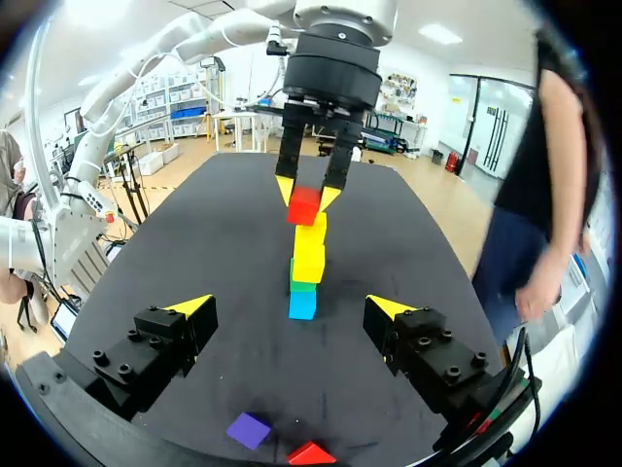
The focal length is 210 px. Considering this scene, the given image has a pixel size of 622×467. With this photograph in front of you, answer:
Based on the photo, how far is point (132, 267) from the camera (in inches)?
10.45

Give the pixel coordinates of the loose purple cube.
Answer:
(248, 430)

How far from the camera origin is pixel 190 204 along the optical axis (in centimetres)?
42.5

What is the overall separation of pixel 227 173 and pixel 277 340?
481 mm

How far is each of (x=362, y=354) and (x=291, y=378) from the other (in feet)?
0.286

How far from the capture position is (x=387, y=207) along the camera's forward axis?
466mm

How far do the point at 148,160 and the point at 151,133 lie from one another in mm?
2331

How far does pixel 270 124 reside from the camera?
369.1 cm

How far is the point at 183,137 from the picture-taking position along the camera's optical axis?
3900 millimetres

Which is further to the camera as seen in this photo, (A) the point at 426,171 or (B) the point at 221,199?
(A) the point at 426,171

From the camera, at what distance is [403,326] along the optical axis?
6.3cm

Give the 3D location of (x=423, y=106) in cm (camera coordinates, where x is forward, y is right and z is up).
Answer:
(338.5, 281.8, 268.3)

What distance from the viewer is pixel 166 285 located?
252mm

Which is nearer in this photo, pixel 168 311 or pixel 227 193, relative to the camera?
pixel 168 311

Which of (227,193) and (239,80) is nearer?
(227,193)

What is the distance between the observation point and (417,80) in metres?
3.038

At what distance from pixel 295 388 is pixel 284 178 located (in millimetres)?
227

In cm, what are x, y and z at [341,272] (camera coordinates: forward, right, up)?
(30.3, 6.7, -7.1)
